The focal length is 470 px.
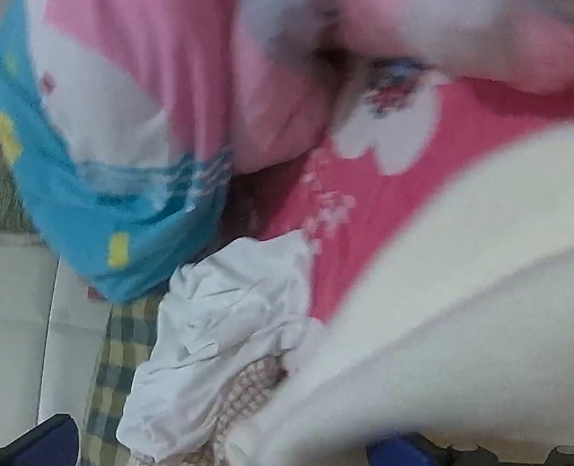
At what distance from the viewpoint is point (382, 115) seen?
19.04 inches

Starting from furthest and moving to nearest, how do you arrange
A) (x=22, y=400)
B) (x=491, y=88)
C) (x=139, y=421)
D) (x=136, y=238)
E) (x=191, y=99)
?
(x=22, y=400) → (x=136, y=238) → (x=139, y=421) → (x=191, y=99) → (x=491, y=88)

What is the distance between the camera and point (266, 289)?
54.0cm

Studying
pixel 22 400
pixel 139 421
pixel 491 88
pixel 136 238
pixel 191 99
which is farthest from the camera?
pixel 22 400

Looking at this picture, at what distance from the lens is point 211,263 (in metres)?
0.590

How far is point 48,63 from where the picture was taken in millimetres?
425

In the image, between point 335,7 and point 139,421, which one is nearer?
point 335,7

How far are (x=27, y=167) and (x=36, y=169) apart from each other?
0.85 inches

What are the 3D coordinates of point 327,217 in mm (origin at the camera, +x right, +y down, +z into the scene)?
(44, -18, 519)

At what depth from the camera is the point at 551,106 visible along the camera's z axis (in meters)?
0.297

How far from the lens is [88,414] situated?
3.037ft

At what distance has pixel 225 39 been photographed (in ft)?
1.334

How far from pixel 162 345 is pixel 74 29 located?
0.411m

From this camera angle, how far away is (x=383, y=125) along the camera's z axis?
0.479 metres

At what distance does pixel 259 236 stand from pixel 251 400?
0.715ft

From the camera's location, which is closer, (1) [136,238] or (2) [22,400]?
(1) [136,238]

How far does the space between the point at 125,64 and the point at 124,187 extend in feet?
0.560

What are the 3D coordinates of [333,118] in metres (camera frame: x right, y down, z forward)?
(0.053, -0.129, 0.526)

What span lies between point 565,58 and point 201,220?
1.453ft

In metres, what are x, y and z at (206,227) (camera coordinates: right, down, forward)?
(-0.096, -0.007, 0.574)

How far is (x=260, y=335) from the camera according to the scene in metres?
0.510

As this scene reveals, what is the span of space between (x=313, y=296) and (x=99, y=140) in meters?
0.278

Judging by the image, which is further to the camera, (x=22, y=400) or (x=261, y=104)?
(x=22, y=400)
